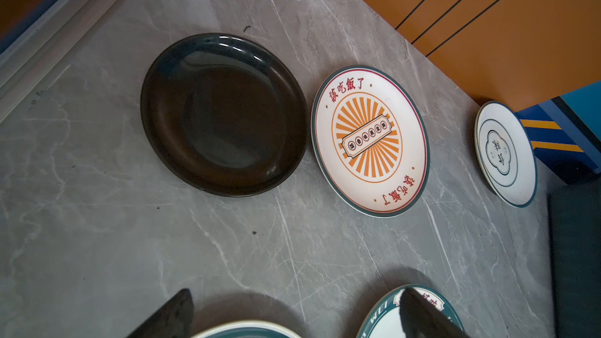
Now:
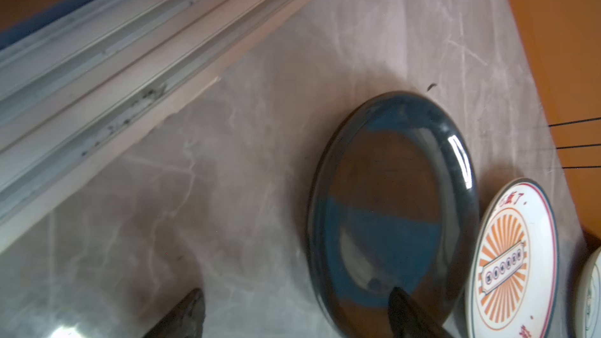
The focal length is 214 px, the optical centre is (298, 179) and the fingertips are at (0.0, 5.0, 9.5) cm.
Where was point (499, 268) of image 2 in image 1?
[361, 137]
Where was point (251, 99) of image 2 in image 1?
[95, 71]
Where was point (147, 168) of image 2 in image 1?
[37, 122]
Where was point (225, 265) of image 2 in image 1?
[107, 167]
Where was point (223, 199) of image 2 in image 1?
[94, 130]
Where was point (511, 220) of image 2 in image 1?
[364, 101]
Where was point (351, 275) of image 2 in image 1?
[208, 159]
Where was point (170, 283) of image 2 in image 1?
[71, 180]
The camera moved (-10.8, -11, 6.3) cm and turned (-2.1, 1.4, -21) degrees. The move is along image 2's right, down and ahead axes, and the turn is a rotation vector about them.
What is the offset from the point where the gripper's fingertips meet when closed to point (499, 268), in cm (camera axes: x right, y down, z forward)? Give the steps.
In image 1: (361, 137)
Lens distortion: small
Corrected for the turn = (361, 137) rotated by (2.1, -1.4, 21) degrees = (368, 154)
Shift in x = 368 - 499 = -131 px
Pixels from centre = 368 - 298 = 70 px
Depth = (focal length × move right - pixels from centre × move ahead) / shift = (214 × (-10.8) - 70 × 6.3) / (-131) = (-2311.2 - 441) / (-131) = -2752.2 / (-131) = 21.0 cm
Right of the camera ≈ 19.7 cm
Down from the camera ≈ 8.2 cm
Offset = (right, down, depth) - fingertips = (19.7, 8.2, 21.0) - (0.0, 5.0, 9.5) = (19.7, 3.2, 11.5) cm
Would the fingertips close on that exact spot? no
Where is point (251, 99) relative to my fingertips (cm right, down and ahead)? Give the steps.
In image 1: (95, 71)
Lens distortion: small
Corrected for the turn = (95, 71) rotated by (2.1, -1.4, 21) degrees = (136, -12)
Shift in x = 136 - 251 = -115 px
Pixels from centre = 136 - 298 = -162 px
Depth = (focal length × move right - pixels from centre × move ahead) / shift = (214 × (-10.8) - (-162) × 6.3) / (-115) = (-2311.2 - (-1020.6)) / (-115) = -1290.6 / (-115) = 11.2 cm
Right of the camera ≈ -2.5 cm
Down from the camera ≈ -3.9 cm
Offset = (right, down, depth) - fingertips = (-2.5, -3.9, 11.2) - (0.0, 5.0, 9.5) = (-2.5, -8.9, 1.7) cm
Would the fingertips close on that exact spot? no
